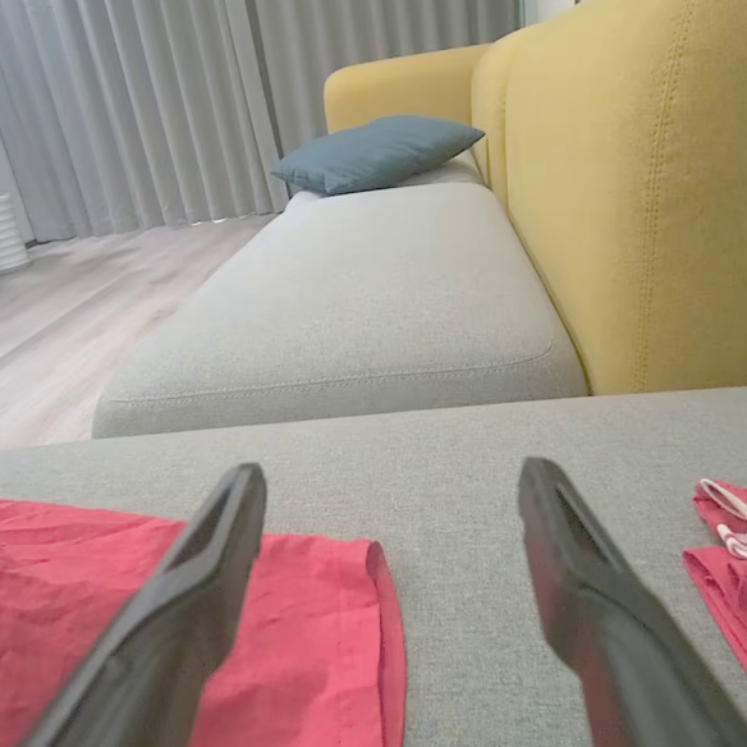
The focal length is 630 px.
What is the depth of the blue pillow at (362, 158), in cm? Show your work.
Real size ≈ 52.8 cm
Edge pixels: (288, 182), (466, 126)
Apparent size = sqrt((466 - 288)^2 + (182 - 126)^2) = 187 px
Depth = focal length * real size / apparent size = 630 * 52.8 / 187 = 177.9 cm
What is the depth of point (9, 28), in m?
3.416
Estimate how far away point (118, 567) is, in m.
0.268
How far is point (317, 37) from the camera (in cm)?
337.6
